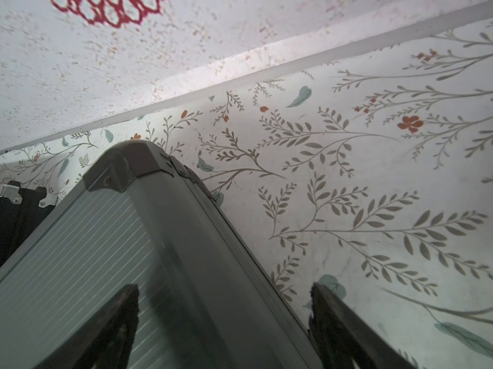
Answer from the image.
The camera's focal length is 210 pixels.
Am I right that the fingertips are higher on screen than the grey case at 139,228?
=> No.
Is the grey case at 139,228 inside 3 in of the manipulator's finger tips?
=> Yes.
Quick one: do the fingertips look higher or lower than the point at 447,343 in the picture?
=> Higher.
